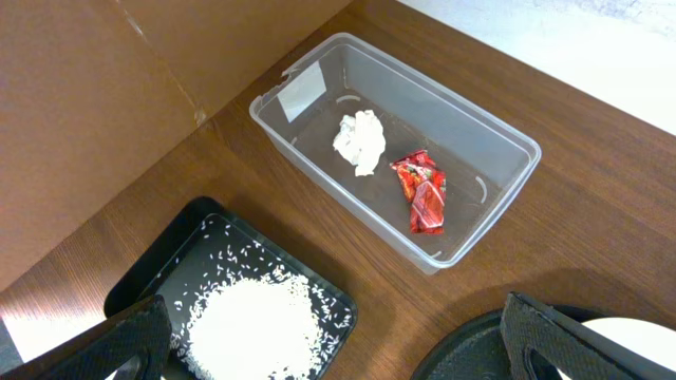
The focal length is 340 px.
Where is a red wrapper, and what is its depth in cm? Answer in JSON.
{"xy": [420, 175], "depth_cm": 44.1}
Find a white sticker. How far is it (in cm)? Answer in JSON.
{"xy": [306, 89], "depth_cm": 50.8}
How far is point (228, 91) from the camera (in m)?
0.563
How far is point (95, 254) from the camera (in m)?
0.482
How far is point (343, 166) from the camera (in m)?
0.498
